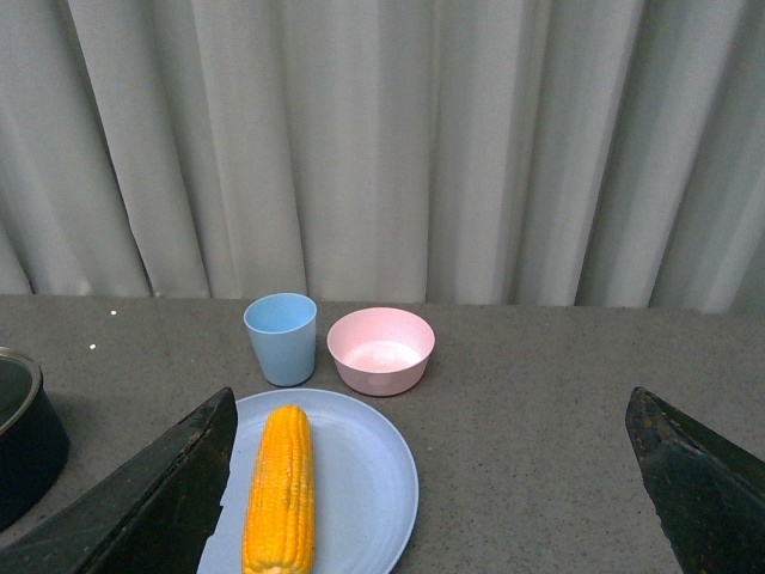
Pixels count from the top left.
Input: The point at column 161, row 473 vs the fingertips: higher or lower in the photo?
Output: lower
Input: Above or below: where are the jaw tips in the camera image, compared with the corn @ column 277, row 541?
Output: above
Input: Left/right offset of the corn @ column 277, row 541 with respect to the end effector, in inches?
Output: left 3.1in
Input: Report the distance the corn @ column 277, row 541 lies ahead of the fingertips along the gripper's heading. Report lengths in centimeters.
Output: about 11.5cm
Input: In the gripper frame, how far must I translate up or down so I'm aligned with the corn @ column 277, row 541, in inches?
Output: down 9.2in
